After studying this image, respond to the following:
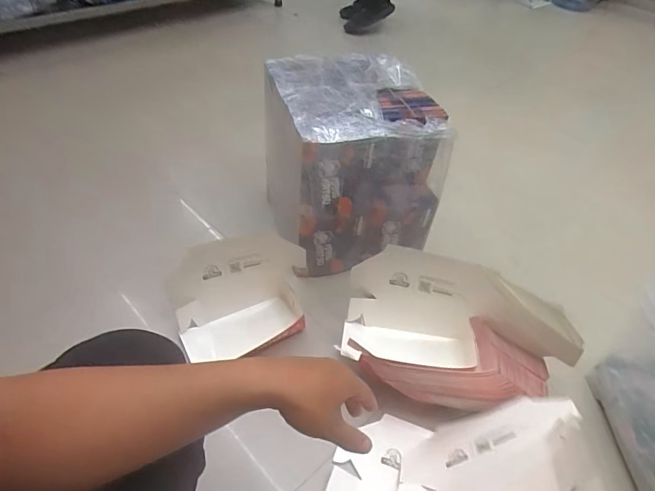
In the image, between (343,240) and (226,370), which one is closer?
(226,370)

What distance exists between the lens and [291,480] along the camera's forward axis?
0.72m

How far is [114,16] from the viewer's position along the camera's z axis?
2.17 metres

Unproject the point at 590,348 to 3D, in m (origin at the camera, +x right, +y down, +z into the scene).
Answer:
(0.540, 0.211, 0.928)

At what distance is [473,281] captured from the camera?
82.3 centimetres

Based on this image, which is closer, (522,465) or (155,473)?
(155,473)

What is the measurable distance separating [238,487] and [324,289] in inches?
15.36

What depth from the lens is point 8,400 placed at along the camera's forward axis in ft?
1.17

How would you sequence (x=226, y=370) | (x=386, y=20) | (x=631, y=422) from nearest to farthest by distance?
(x=226, y=370) → (x=631, y=422) → (x=386, y=20)

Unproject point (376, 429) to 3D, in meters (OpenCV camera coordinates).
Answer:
(0.087, 0.329, 0.809)

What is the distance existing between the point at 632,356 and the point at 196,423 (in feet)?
2.81

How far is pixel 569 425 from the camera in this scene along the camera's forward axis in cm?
62.2

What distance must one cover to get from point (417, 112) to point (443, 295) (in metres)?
0.38

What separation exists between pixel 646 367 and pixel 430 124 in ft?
2.05

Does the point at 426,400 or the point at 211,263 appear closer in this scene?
the point at 426,400

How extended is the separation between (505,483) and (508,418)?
126 mm

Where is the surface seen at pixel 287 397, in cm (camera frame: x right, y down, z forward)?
(-3.6, 14.0, 41.6)

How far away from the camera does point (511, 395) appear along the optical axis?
771 millimetres

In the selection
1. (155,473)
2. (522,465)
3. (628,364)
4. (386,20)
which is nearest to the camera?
(155,473)

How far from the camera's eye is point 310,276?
1.05 m

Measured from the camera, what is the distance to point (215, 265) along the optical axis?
920 millimetres

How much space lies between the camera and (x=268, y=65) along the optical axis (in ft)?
3.40
